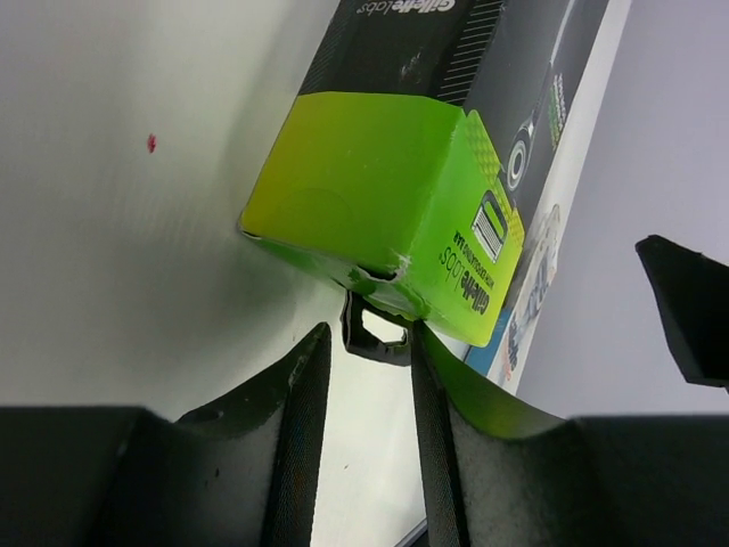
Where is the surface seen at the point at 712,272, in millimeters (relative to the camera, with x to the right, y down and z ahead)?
(186, -1, 240)

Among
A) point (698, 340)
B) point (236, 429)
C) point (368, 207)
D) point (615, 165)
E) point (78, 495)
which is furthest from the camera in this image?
point (615, 165)

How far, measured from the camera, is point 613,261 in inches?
23.66

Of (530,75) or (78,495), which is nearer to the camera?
(78,495)

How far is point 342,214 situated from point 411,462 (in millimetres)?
243

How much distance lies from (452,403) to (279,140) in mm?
87

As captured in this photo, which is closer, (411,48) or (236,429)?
(236,429)

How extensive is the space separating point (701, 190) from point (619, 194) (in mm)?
92

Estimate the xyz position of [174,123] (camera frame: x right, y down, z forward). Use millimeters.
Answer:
(-45, -35, 102)

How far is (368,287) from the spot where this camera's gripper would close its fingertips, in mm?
28

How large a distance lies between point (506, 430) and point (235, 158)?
3.74 inches

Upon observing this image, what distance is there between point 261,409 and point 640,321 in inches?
24.51

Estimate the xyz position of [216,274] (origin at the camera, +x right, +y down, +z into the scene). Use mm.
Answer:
(-43, 0, 123)

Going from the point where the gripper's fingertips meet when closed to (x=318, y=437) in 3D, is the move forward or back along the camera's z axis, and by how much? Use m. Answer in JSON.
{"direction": "back", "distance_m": 0.036}

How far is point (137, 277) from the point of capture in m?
0.104

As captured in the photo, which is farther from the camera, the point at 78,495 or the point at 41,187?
the point at 41,187

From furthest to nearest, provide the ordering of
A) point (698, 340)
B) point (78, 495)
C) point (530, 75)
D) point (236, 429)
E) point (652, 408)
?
point (652, 408)
point (698, 340)
point (530, 75)
point (236, 429)
point (78, 495)

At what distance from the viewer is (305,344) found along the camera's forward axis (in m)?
0.119

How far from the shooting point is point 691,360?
0.238 meters

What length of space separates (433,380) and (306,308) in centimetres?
7.8

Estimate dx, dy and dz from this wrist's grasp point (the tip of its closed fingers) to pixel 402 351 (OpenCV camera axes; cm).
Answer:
(1.3, 0.8, 0.9)

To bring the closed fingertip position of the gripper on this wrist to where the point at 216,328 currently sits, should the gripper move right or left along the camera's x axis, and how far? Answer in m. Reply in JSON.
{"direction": "left", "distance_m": 0.043}

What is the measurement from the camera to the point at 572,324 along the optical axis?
617 millimetres

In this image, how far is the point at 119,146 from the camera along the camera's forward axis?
9.3cm

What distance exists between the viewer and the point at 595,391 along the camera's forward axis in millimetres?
594

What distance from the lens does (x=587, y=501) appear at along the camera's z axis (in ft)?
0.108

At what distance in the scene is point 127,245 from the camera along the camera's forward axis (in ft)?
0.328
